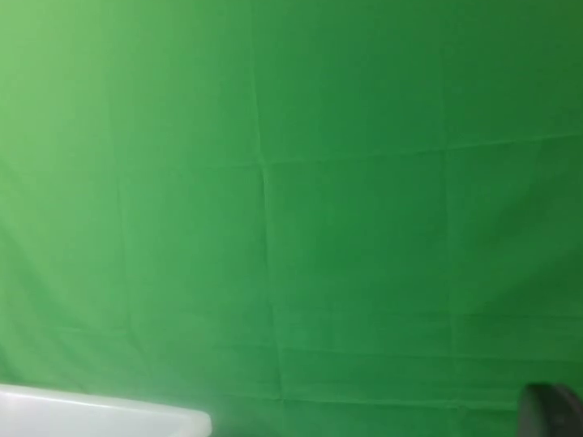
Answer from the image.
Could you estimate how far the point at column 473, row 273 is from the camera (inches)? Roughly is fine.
27 in.
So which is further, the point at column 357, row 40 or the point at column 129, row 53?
The point at column 129, row 53.
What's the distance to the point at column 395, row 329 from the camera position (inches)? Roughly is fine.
28 in.
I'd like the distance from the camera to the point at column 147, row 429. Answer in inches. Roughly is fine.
31 in.
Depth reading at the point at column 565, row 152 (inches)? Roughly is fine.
25 in.
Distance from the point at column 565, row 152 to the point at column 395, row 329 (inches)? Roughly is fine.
9 in.
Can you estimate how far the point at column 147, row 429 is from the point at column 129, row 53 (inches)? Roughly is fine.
16 in.
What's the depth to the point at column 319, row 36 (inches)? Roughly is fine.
29 in.
